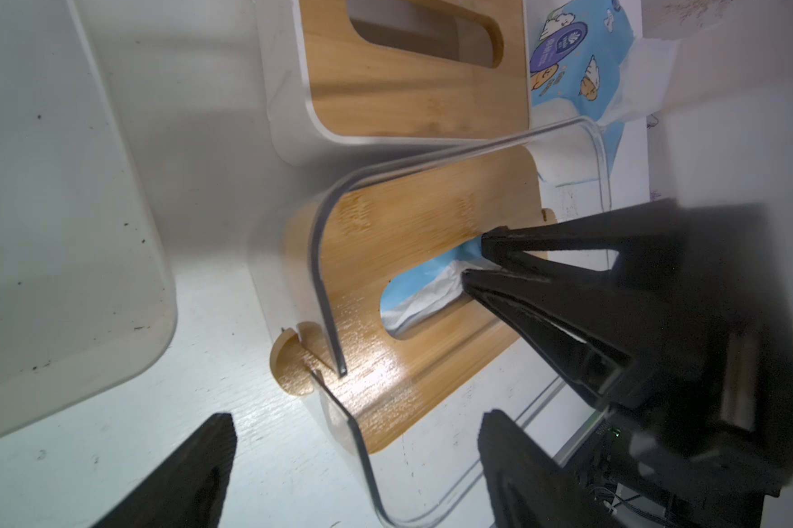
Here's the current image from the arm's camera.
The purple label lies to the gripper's right.
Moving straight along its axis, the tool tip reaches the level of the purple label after 0.263 meters.
